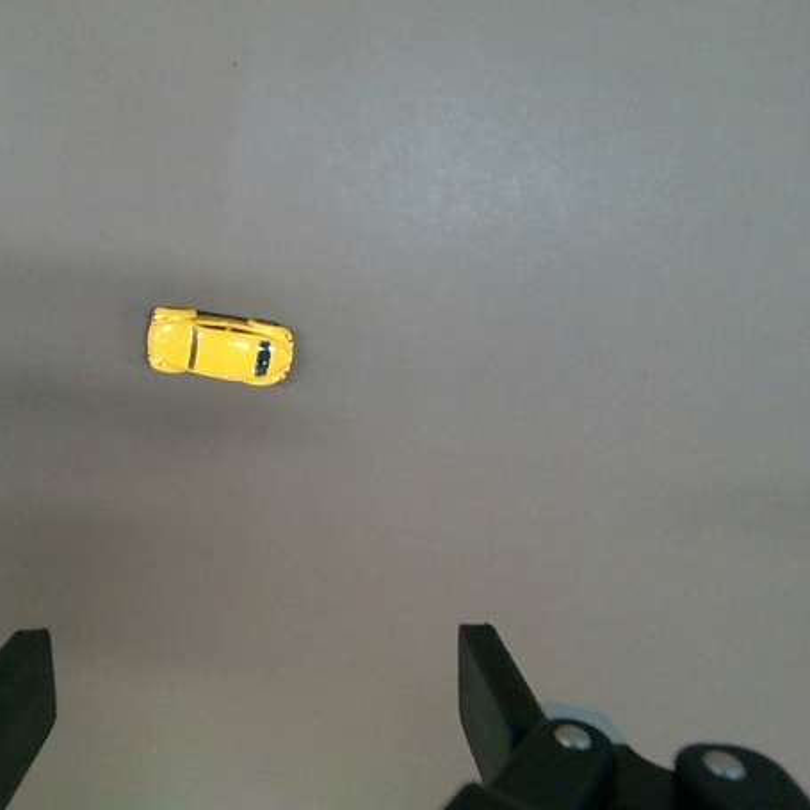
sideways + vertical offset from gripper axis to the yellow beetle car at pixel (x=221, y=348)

0.043 m left, 0.049 m up

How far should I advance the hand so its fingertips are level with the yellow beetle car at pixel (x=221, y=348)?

about 0.323 m

